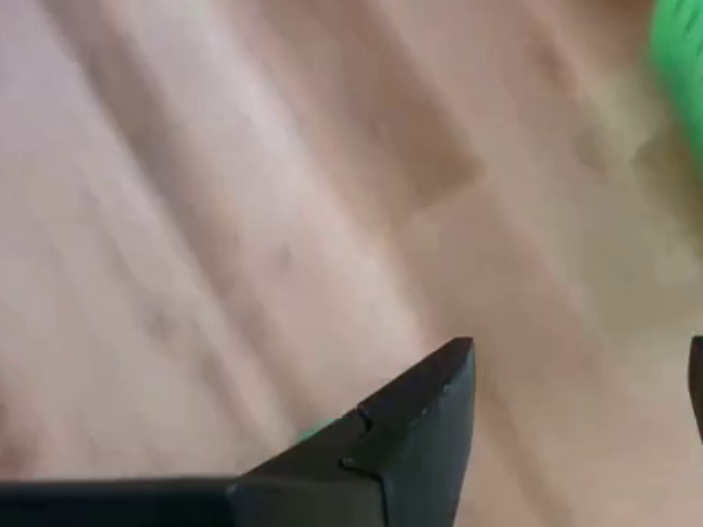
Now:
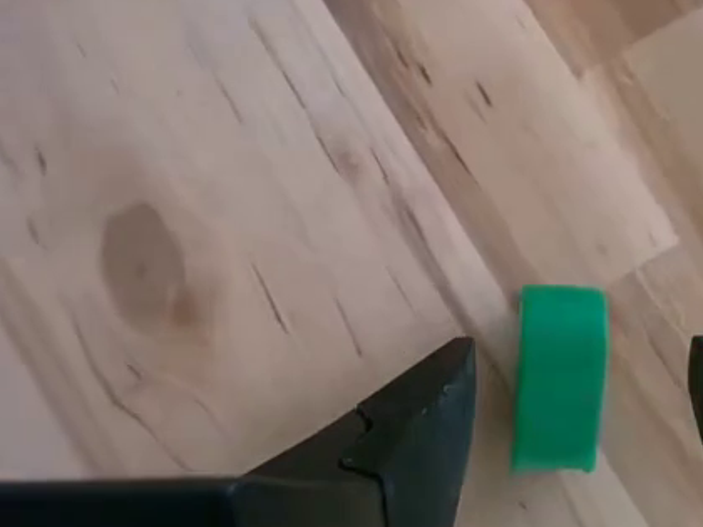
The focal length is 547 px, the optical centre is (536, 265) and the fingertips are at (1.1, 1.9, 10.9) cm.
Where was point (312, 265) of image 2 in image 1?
[124, 418]
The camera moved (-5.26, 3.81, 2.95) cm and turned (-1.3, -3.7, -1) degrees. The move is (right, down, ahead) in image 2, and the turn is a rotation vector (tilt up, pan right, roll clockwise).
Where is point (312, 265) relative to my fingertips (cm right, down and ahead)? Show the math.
Match in image 1: (124, 418)
Lens distortion: small
Without the rotation = (124, 418) rotated by (1.3, 3.7, 1) degrees = (177, 392)
Parallax in x = 177 - 312 = -135 px
Pixels from centre = 177 - 536 = -359 px
Depth = (focal length * move right - pixels from centre * move ahead) / parallax = (547 * (-5.26) - (-359) * 2.95) / (-135) = (-2877.22 - (-1059.05)) / (-135) = -1818.17 / (-135) = 13.5 cm
Right of the camera = (x - centre x) * depth / focal length = (312 - 536) * 13.5 / 547 = -5.5 cm
Down from the camera = (y - centre y) * depth / focal length = (265 - 265) * 13.5 / 547 = 0.0 cm
Offset = (right, down, depth) - fingertips = (-5.5, 0.0, 13.5) - (1.1, 1.9, 10.9) = (-6.6, -1.9, 2.6) cm
Between the fingers? no
